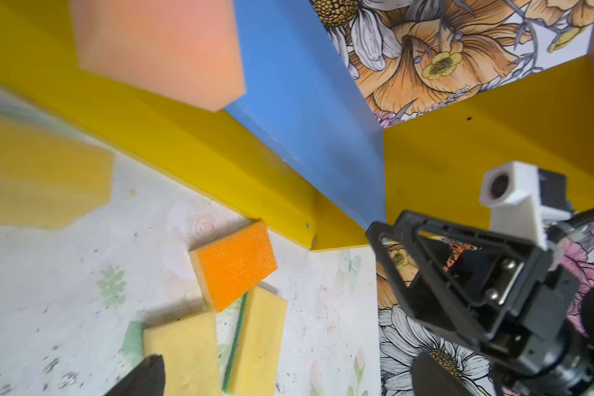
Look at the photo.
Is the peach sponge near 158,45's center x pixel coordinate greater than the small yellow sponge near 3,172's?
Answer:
yes
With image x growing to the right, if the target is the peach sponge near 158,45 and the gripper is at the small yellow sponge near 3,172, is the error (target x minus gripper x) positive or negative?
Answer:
positive
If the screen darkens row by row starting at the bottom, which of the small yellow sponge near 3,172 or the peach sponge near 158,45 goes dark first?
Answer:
the small yellow sponge
